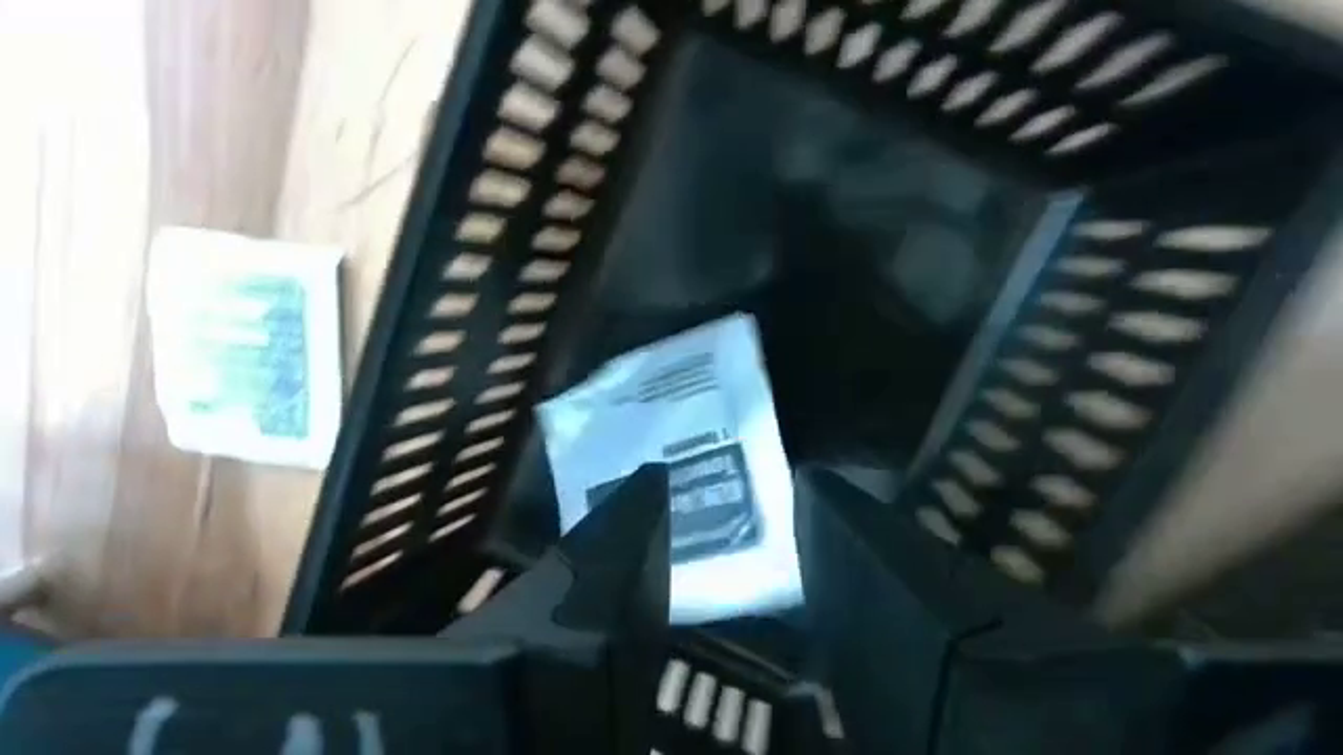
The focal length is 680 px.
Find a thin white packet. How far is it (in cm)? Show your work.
Pixel: (674, 405)
Opposite edges: (640, 348), (704, 621)
Size in pixels = √((704 − 640)² + (621 − 348)²) = 280 px
Actual size ≈ 6.2 cm
Depth = focal length × actual size ÷ size in pixels = 680 × 6.2 ÷ 280 = 15.1 cm
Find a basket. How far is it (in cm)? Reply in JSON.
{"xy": [999, 189], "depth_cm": 13.7}
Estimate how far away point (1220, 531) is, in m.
0.142
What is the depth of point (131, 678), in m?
0.034
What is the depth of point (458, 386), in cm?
13.4
